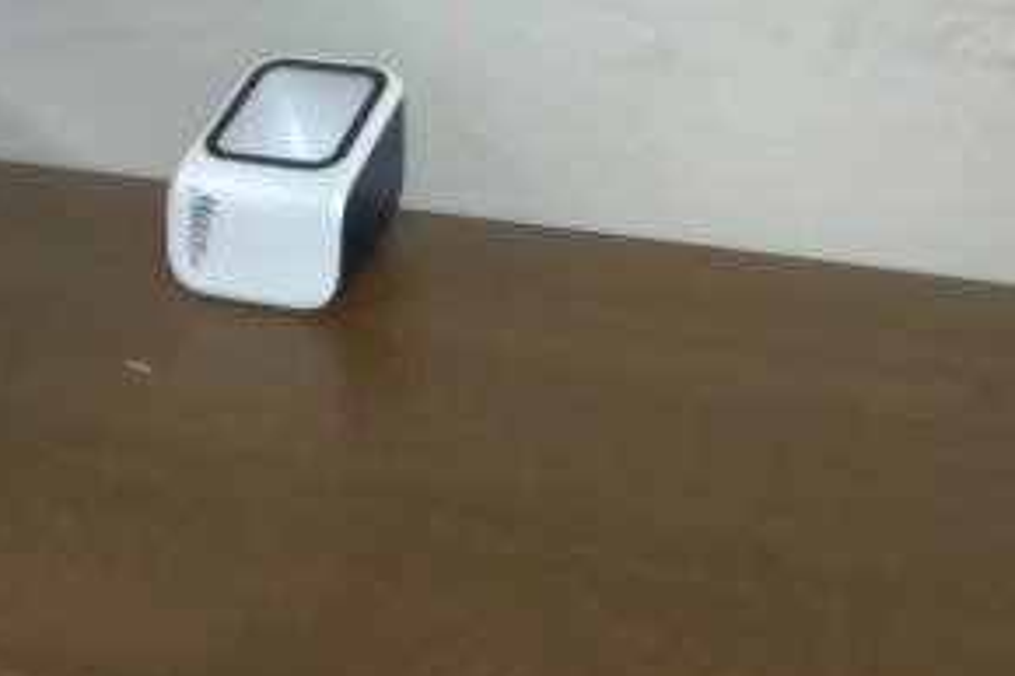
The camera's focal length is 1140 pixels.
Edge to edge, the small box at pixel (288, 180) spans 10.8 centimetres.
